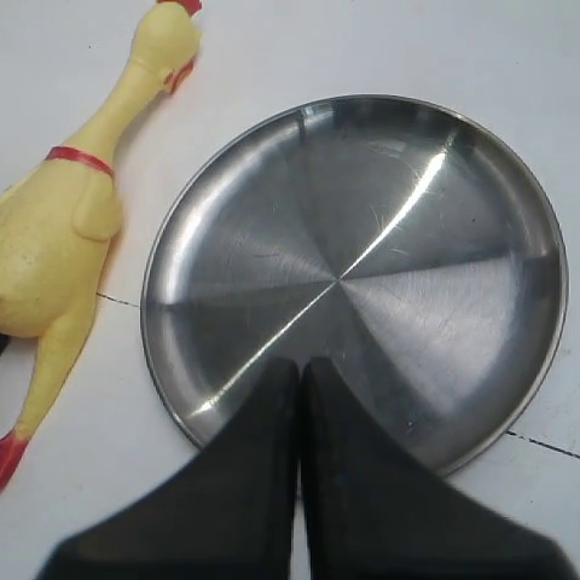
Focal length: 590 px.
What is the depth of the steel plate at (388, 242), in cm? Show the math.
Actual size ≈ 27.2 cm
Edge pixels: (150, 255), (567, 302)
Apparent size = √((567 − 150)² + (302 − 255)²) = 420 px
Distance = focal length × actual size / apparent size = 590 × 27.2 / 420 = 38.2 cm
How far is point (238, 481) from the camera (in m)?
0.072
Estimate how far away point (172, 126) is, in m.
0.488
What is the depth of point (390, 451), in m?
0.081
